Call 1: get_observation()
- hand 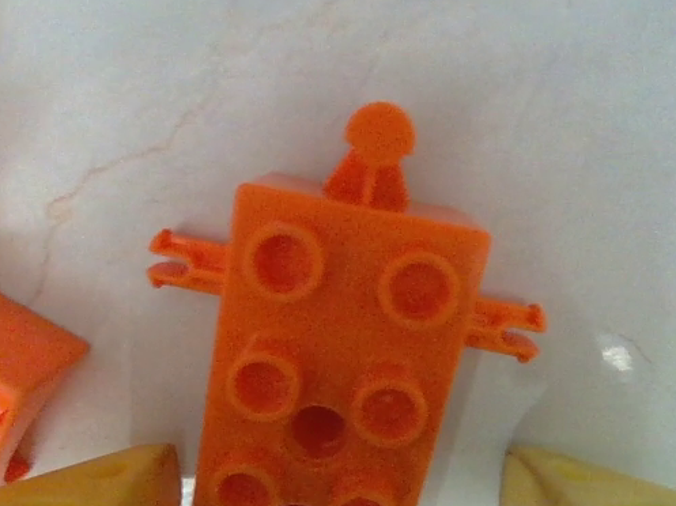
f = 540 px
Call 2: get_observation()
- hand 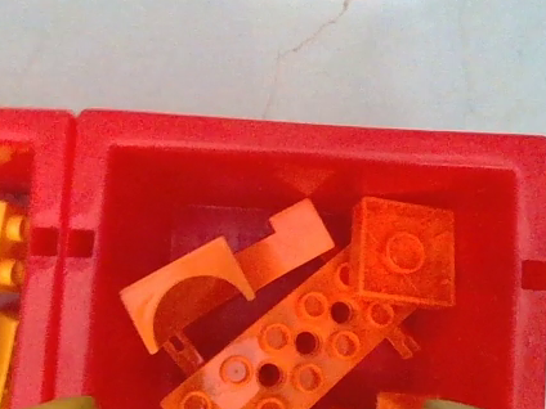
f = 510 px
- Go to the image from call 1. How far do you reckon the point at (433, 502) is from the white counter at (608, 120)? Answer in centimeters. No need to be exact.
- 7 centimetres.
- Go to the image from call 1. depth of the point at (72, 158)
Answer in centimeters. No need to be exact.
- 8 centimetres.
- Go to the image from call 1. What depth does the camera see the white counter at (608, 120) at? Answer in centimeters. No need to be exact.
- 8 centimetres.
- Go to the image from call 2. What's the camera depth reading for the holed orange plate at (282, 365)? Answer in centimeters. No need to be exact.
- 15 centimetres.
